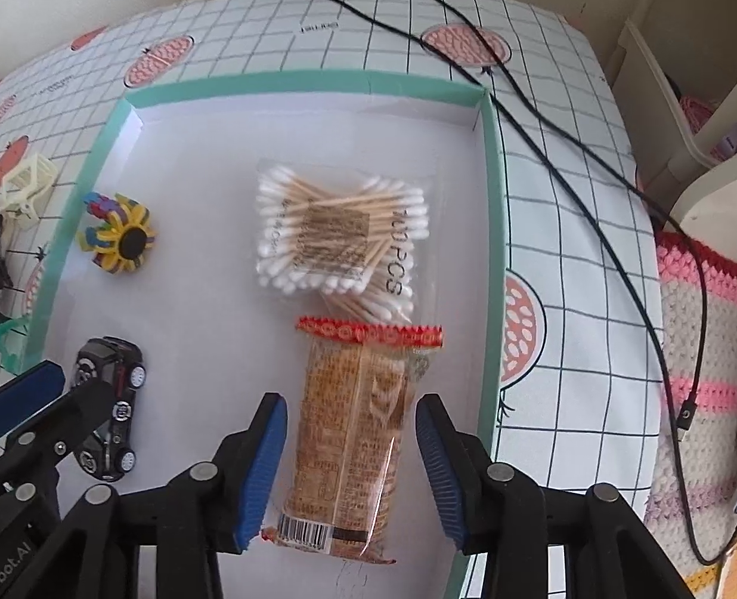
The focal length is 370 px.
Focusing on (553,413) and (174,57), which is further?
(174,57)

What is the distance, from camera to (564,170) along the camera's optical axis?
0.19 metres

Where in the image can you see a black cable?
[580,196]

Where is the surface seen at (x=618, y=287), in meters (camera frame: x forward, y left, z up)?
(0.163, -0.136, 0.006)

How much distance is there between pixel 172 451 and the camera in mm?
151

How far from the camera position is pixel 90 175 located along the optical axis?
0.18 m

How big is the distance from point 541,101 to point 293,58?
18.1cm

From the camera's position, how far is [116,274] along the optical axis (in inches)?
6.90

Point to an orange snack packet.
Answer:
(350, 444)

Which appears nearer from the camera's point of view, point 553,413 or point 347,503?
point 347,503

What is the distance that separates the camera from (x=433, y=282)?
169 mm

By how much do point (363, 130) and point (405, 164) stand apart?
0.03m

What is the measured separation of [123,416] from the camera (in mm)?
141

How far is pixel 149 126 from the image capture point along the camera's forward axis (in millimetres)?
209

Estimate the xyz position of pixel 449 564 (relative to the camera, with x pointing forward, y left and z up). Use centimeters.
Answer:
(13.3, -4.0, -12.2)

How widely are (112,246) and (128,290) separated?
0.03m

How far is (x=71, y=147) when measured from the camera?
0.673 ft

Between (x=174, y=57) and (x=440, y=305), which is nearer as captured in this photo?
(x=440, y=305)

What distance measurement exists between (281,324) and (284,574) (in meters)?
0.13
